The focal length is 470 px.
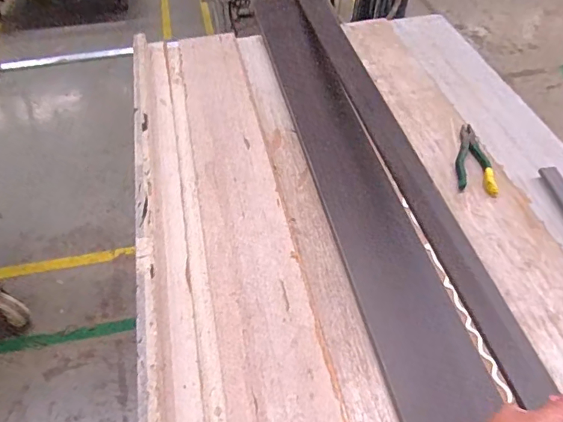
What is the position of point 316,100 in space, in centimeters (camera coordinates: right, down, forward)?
(8.2, -25.8, 109.1)

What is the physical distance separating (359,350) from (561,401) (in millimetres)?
289

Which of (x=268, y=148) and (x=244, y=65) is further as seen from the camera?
(x=244, y=65)

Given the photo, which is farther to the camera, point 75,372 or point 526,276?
point 75,372

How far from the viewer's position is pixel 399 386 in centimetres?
65.1

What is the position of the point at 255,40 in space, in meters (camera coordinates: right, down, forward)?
(-0.073, -0.476, 1.302)

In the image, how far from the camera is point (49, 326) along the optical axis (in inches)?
61.16

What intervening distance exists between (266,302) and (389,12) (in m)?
2.124

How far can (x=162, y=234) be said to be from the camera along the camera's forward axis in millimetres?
854

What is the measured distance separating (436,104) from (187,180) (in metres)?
0.614

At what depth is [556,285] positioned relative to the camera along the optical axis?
77.3 cm

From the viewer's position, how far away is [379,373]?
68.2 centimetres

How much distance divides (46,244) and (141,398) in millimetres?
1385

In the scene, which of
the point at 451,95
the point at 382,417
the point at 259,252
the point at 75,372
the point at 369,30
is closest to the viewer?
the point at 382,417

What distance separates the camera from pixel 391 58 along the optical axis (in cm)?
125.9

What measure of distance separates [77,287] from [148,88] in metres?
0.871

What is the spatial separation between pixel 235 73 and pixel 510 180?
0.705 m

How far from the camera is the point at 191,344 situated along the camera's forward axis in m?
0.709

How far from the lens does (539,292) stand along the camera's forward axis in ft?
2.496

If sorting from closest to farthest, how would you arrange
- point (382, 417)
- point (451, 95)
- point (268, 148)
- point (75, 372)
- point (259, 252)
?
point (382, 417)
point (259, 252)
point (268, 148)
point (451, 95)
point (75, 372)

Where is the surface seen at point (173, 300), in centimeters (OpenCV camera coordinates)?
(-17.6, 14.5, 76.0)

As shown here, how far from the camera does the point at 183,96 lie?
1.147 metres
